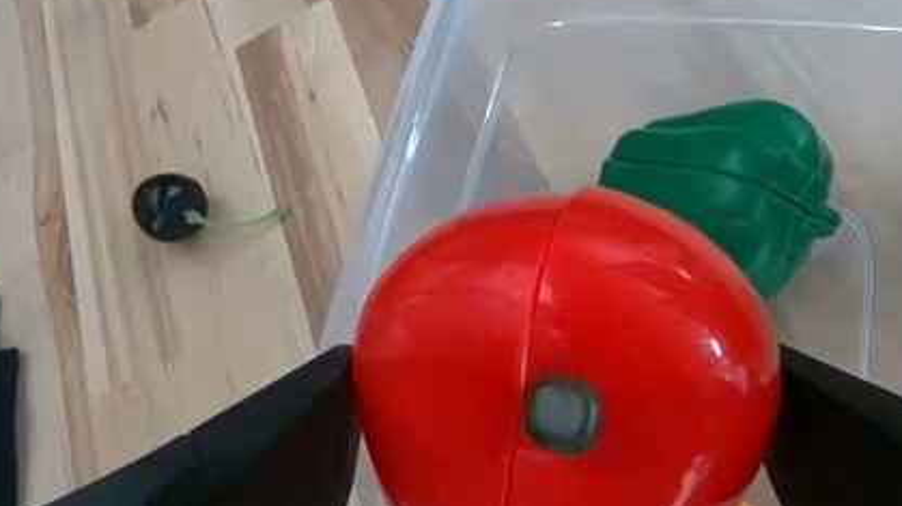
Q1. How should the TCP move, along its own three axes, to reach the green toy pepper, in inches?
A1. right: 1.6 inches, up: 0.6 inches, forward: 2.2 inches

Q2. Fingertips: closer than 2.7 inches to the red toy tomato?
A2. yep

